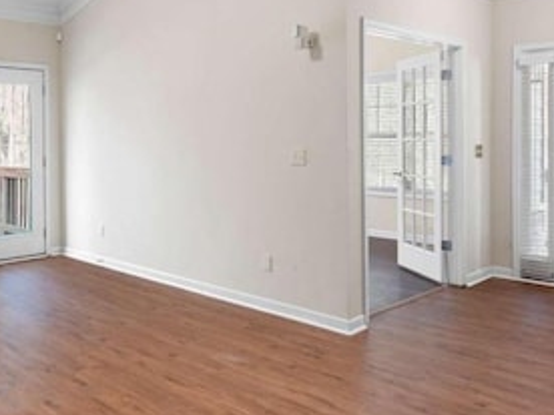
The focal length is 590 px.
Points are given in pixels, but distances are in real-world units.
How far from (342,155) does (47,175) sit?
372 cm

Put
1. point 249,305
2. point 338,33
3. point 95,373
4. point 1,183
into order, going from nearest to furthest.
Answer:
point 95,373 → point 338,33 → point 249,305 → point 1,183

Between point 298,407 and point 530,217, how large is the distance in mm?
3786

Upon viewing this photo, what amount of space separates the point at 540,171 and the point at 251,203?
2824 mm

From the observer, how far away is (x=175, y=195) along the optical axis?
17.5 feet

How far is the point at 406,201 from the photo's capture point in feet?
20.6

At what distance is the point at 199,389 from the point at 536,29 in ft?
14.9

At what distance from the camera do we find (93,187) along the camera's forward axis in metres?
6.19

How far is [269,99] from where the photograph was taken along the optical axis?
454cm

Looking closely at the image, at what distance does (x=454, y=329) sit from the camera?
463 cm

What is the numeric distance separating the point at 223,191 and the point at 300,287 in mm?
1000

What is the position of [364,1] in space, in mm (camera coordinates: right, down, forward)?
(577, -1444, 4218)

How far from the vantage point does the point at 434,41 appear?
16.9ft

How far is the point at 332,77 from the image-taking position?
4.17 meters

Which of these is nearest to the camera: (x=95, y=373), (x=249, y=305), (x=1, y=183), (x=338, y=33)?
(x=95, y=373)

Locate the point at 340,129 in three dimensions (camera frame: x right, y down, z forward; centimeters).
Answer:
(39, -54, 417)

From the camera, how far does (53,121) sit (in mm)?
6381

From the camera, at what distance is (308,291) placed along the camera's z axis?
451 centimetres

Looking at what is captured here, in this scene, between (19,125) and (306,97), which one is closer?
(306,97)

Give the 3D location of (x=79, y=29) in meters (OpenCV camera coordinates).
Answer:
(-2.19, -1.99, 6.13)

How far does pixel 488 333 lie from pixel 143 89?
342 centimetres

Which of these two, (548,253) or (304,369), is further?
(548,253)
